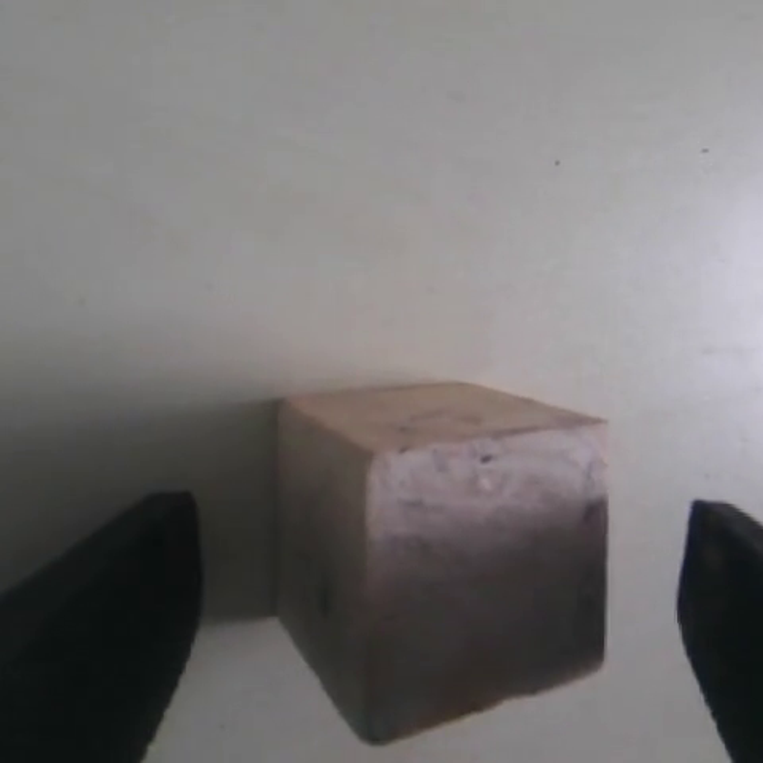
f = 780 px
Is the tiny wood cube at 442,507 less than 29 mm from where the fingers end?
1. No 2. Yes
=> 2. Yes
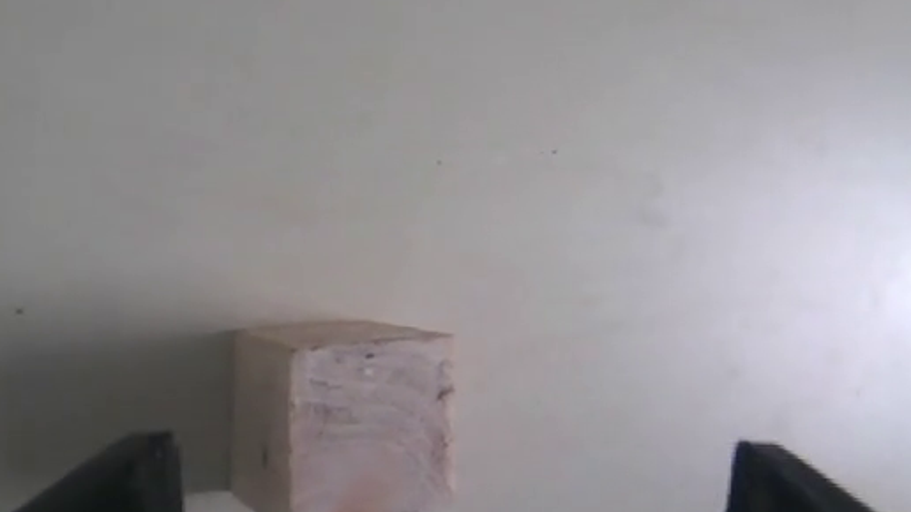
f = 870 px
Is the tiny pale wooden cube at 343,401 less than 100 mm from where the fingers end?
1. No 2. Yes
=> 2. Yes
